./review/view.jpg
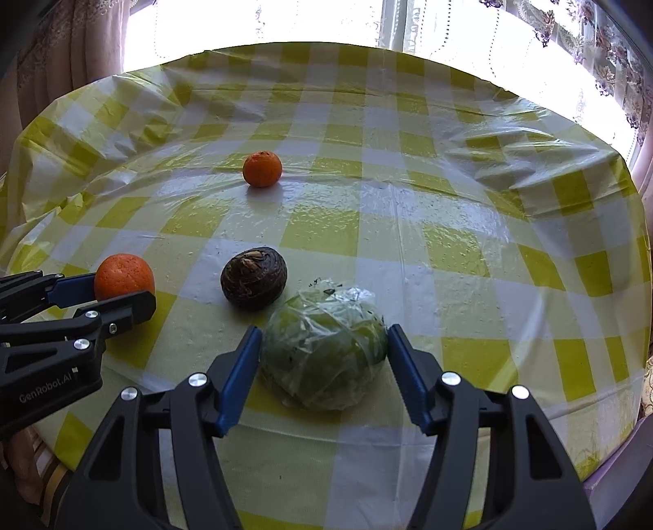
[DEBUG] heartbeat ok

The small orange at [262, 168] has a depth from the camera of twenty-two centimetres.
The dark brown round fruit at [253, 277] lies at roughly thirteen centimetres from the camera.
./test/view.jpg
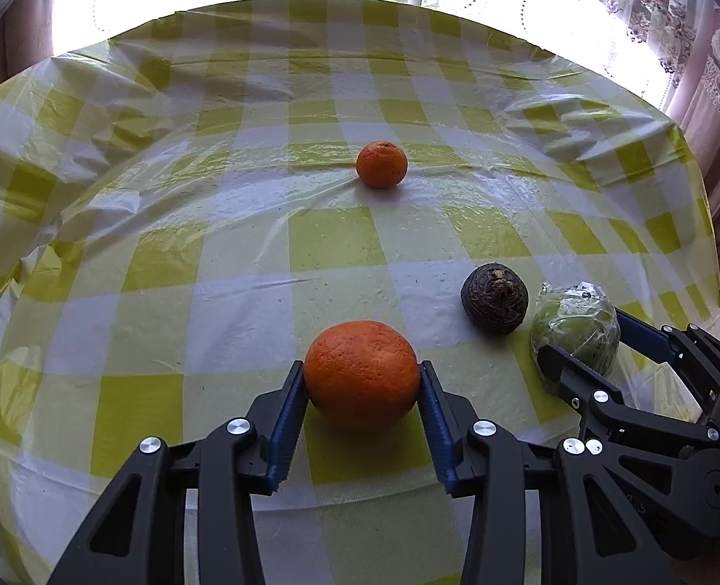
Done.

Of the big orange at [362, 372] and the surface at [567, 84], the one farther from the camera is the surface at [567, 84].
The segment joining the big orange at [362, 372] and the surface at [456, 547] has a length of nine centimetres.
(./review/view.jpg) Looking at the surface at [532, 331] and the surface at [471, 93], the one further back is the surface at [471, 93].
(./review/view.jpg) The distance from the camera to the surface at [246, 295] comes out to thirteen centimetres.
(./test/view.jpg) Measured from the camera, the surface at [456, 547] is nine centimetres away.
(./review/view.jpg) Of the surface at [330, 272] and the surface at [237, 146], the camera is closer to the surface at [330, 272].
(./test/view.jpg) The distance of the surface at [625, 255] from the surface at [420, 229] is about twenty-three centimetres.
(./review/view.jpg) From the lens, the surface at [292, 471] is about nine centimetres away.
